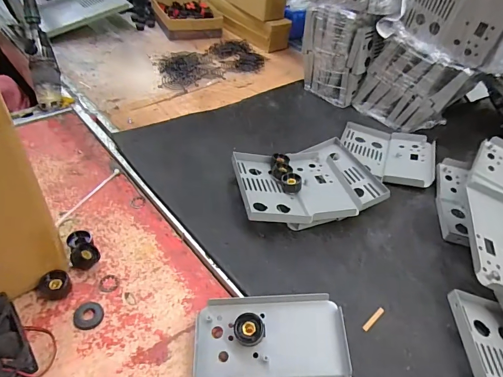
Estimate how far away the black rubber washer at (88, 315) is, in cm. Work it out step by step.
Endpoints: (73, 315), (104, 315)
Actual size ≈ 3.5 cm
Size in the image = 104 − 73 = 31 px
Focal length ≈ 350 px
Distance from the camera = focal length × actual size / size in the image = 350 × 3.5 / 31 = 39.5 cm
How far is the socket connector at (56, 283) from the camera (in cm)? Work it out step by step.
Endpoints: (36, 286), (71, 286)
Actual size ≈ 4.0 cm
Size in the image = 71 − 36 = 35 px
Distance from the camera = focal length × actual size / size in the image = 350 × 4.0 / 35 = 40.0 cm
